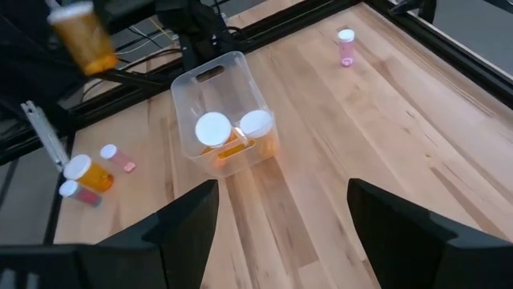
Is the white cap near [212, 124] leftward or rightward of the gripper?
left
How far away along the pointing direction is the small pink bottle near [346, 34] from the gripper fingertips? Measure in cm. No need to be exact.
38 cm
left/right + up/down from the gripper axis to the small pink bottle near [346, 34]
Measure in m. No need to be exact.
right by 0.13 m, then up by 0.07 m
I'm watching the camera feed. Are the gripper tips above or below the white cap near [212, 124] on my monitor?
below
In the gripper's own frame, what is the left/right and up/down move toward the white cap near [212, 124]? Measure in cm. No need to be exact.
left by 7 cm, then down by 4 cm
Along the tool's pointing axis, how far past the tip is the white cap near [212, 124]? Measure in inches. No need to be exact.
9 in
